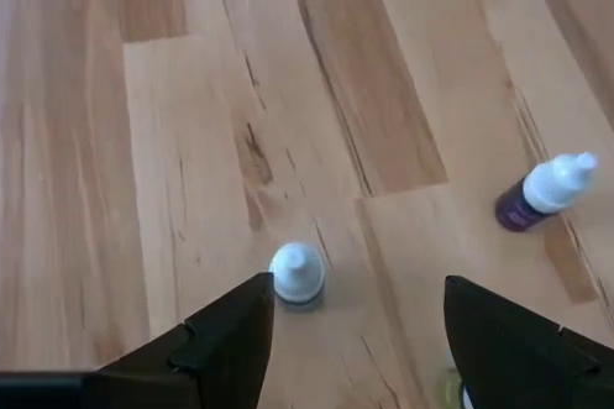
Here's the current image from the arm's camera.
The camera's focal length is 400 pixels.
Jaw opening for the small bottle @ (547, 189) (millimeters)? 18
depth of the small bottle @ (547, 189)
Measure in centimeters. 14.0
